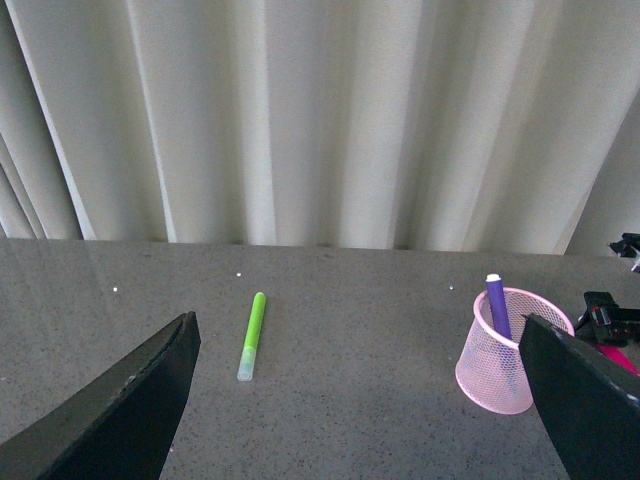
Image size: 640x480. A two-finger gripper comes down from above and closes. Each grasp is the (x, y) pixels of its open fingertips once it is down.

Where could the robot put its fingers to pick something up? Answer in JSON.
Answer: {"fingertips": [[458, 319], [525, 371]]}

